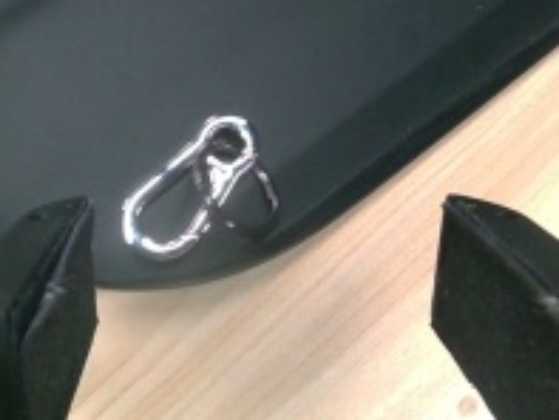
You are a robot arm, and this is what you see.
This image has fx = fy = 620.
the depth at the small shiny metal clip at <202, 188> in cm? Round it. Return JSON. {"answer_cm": 18}
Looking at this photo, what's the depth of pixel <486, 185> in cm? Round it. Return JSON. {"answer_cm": 21}
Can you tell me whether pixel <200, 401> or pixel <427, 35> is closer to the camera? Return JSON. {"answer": "pixel <200, 401>"}
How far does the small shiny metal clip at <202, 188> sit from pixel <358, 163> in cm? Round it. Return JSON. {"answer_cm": 5}
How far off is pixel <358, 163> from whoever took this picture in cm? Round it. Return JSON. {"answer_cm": 19}
